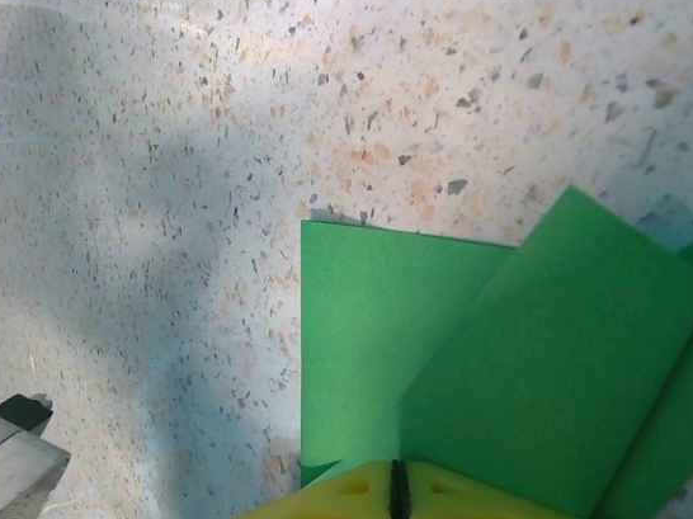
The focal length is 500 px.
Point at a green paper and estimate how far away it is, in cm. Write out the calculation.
Pixel: (534, 397)
Opposite edges: (470, 312), (647, 410)
Size in the image = sqrt((647 - 470)**2 + (410 - 312)**2) = 202 px
Real size ~ 2.7 cm
Distance from the camera = focal length * real size / size in the image = 500 * 2.7 / 202 = 6.7 cm
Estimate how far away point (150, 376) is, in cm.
17.2
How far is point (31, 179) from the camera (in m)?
0.24
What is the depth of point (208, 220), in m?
0.13
